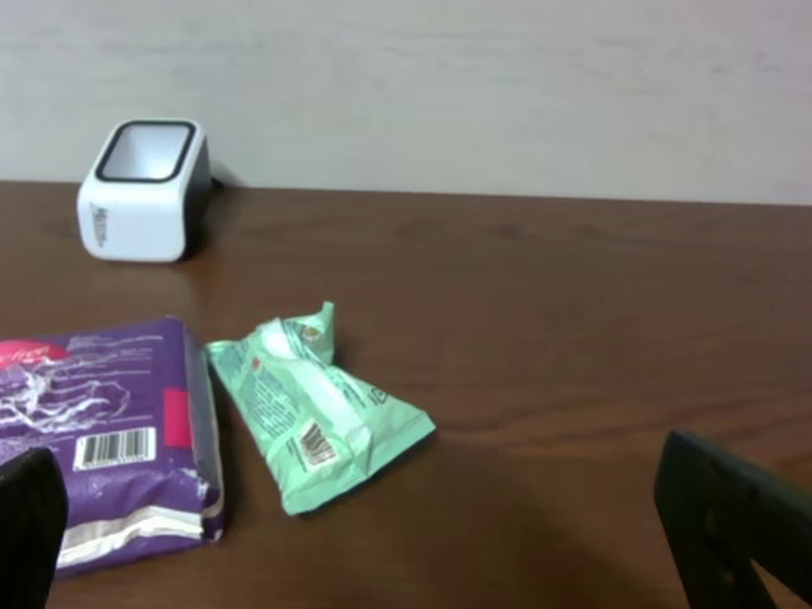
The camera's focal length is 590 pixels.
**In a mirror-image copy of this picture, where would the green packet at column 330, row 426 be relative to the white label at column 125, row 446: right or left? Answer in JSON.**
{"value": "left"}

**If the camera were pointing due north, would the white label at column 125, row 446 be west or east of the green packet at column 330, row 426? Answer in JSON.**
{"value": "west"}

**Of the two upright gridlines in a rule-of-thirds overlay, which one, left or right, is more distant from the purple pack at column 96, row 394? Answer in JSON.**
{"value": "right"}

